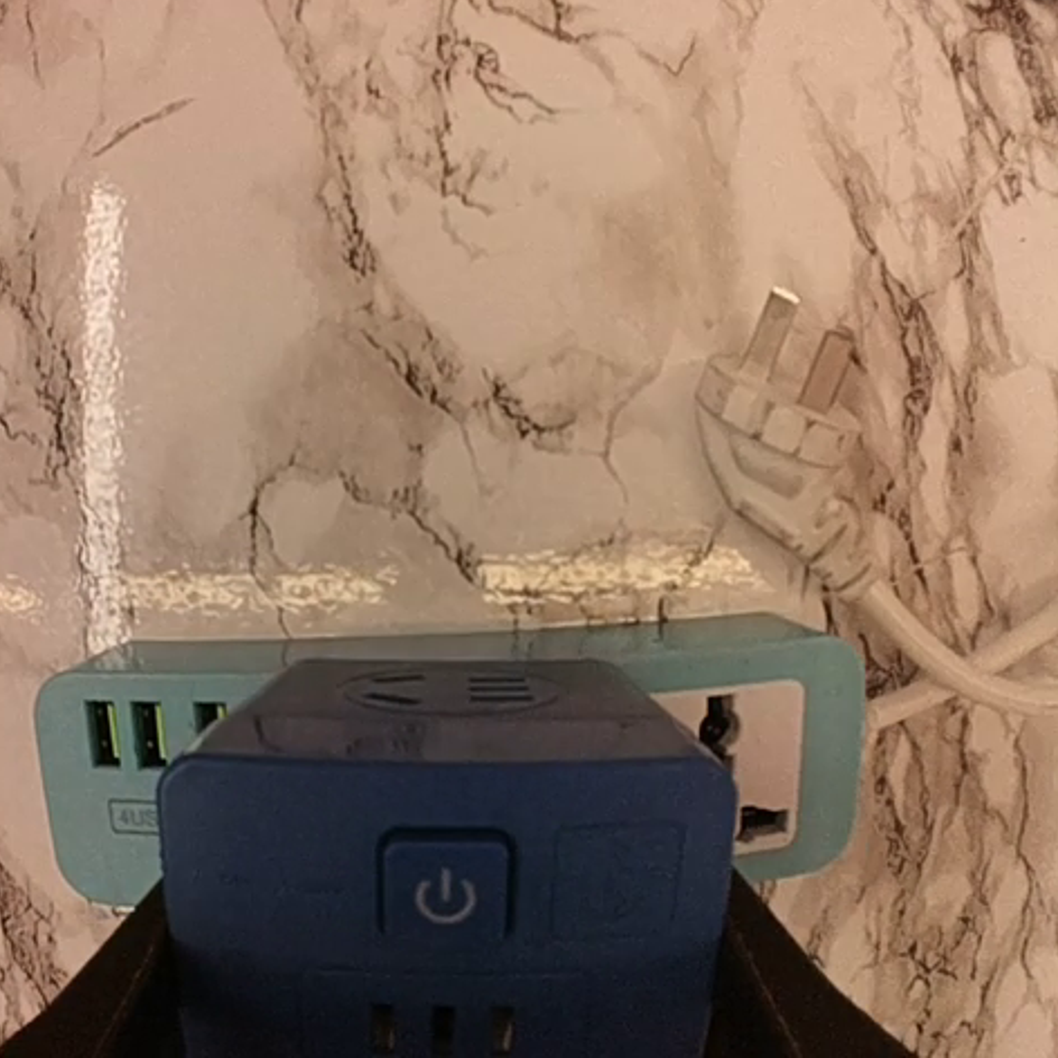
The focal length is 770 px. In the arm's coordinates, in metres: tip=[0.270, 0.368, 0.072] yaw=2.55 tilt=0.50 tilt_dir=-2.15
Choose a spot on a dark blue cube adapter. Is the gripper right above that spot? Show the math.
Dark blue cube adapter: pixel (427, 857)
Where the gripper would land: (425, 906)
Gap right in the picture: about 0.000 m
Gap up in the picture: about 0.019 m
Picture right, in the arm's axes = (cos(yaw), sin(yaw)) = (cos(2.55), sin(2.55)) = (-0.830, 0.558)
Picture up, in the arm's axes = (-sin(yaw), cos(yaw)) = (-0.558, -0.830)
Move = gap right * picture right + gap up * picture up = 0.000 * (-0.830, 0.558) + 0.019 * (-0.558, -0.830) = (-0.011, -0.016) m
New position = tip + move = (0.270, 0.368) + (-0.011, -0.016) = (0.259, 0.352) m
Length of the move = sqrt((-0.011)^2 + (-0.016)^2) = 0.019 m
Lined up (within 0.02 m)? 0.019 < 0.02, so yes
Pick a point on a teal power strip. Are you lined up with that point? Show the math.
Teal power strip: pixel (113, 716)
Where the gripper would land: (425, 906)
Gap right in the picture: about -0.056 m
Gap up in the picture: about 0.018 m
Picture right, in the arm's axes = (cos(yaw), sin(yaw)) = (cos(2.55), sin(2.55)) = (-0.830, 0.558)
Picture up, in the arm's axes = (-sin(yaw), cos(yaw)) = (-0.558, -0.830)
Move = gap right * picture right + gap up * picture up = -0.056 * (-0.830, 0.558) + 0.018 * (-0.558, -0.830) = (0.036, -0.046) m
New position = tip + move = (0.270, 0.368) + (0.036, -0.046) = (0.306, 0.322) m
Length of the move = sqrt(0.036^2 + (-0.046)^2) = 0.058 m
Lined up (within 0.02 m)? 0.058 >= 0.02, so no
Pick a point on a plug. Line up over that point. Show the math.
Plug: pixel (776, 447)
Where the gripper would land: (425, 906)
Gap right in the picture: about 0.074 m
Gap up in the picture: about 0.068 m
Picture right, in the arm's axes = (cos(yaw), sin(yaw)) = (cos(2.55), sin(2.55)) = (-0.830, 0.558)
Picture up, in the arm's axes = (-sin(yaw), cos(yaw)) = (-0.558, -0.830)
Move = gap right * picture right + gap up * picture up = 0.074 * (-0.830, 0.558) + 0.068 * (-0.558, -0.830) = (-0.099, -0.015) m
New position = tip + move = (0.270, 0.368) + (-0.099, -0.015) = (0.171, 0.353) m
Length of the move = sqrt((-0.099)^2 + (-0.015)^2) = 0.100 m
Lined up before the move (within 0.02 m)? 0.100 >= 0.02, so no
